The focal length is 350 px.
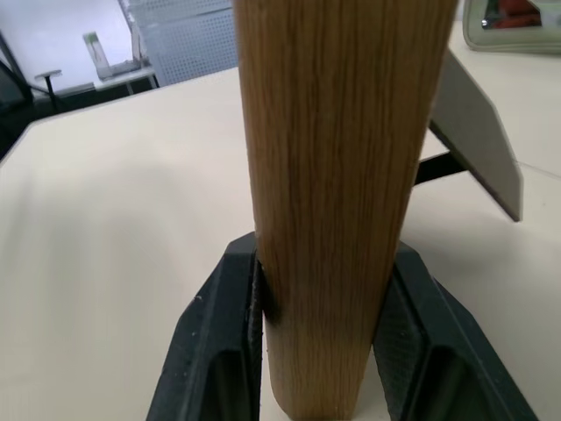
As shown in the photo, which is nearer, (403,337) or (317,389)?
(403,337)

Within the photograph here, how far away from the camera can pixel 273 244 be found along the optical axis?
65 mm

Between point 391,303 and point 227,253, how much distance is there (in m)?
0.04

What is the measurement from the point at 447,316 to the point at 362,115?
0.04 m

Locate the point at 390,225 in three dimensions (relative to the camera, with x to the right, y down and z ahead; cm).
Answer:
(2.0, 0.3, 6.2)

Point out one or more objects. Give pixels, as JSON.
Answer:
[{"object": "grey fold-out stand", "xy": [477, 149]}]

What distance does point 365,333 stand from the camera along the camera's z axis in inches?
3.09

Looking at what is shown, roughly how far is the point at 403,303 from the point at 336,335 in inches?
0.75

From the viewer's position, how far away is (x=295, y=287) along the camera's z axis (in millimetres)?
69

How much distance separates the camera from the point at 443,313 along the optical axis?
0.06 m

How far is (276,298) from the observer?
7.4 centimetres

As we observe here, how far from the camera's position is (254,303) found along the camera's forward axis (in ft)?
0.21

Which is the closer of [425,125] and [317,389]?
[425,125]

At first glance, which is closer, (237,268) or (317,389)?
(237,268)

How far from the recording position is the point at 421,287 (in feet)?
0.22

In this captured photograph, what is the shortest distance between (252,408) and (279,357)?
0.03 m

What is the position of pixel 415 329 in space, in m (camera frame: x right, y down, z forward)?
(0.024, 0.021, 0.061)

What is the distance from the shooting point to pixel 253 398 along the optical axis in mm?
64
